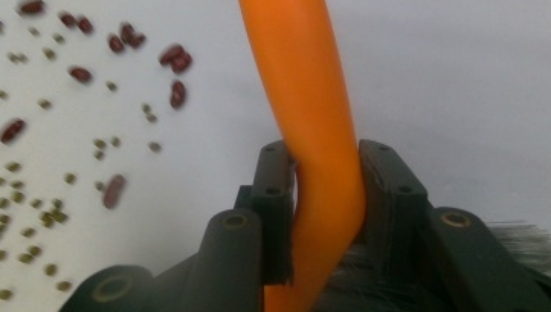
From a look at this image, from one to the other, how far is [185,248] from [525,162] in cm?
15.8

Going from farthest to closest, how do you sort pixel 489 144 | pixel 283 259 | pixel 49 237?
pixel 49 237
pixel 489 144
pixel 283 259

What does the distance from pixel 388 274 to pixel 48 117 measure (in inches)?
8.49

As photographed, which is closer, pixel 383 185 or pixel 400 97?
pixel 383 185

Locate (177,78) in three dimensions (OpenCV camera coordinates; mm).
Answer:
(-57, -46, 198)

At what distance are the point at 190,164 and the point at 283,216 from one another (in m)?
0.109

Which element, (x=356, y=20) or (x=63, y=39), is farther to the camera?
(x=63, y=39)

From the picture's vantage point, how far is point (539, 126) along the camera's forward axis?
0.144m

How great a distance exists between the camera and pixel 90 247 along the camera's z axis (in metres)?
0.168

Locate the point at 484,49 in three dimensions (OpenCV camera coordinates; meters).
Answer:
(0.109, -0.055, 0.165)

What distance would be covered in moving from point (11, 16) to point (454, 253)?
0.324m

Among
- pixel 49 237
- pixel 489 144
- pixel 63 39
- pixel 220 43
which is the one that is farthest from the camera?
pixel 63 39

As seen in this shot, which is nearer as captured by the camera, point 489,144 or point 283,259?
point 283,259

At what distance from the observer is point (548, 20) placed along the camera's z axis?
16.3 centimetres

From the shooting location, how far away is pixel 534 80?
15.3 centimetres

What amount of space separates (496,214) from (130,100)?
0.198 meters

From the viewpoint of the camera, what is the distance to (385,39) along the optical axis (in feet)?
0.589

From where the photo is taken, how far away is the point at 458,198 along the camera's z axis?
0.141 m

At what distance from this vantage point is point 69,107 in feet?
0.677

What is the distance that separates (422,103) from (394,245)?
10.8 cm

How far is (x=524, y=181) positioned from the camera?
0.451 ft

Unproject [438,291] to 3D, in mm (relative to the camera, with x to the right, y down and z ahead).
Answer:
(31, 26, 62)

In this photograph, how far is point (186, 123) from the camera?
0.605 ft
